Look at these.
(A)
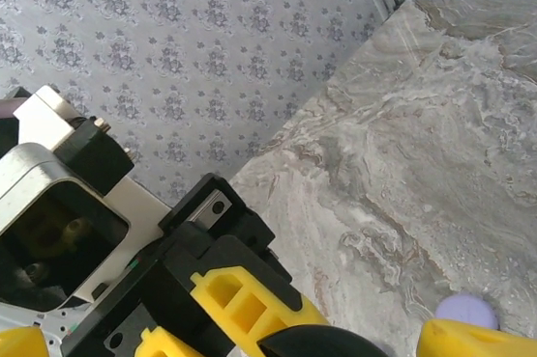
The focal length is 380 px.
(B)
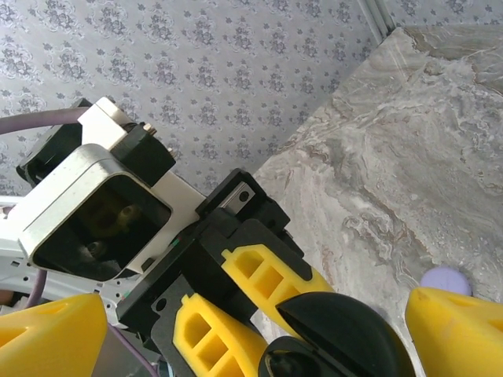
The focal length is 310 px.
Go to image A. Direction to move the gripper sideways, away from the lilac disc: left.
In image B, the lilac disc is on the right.
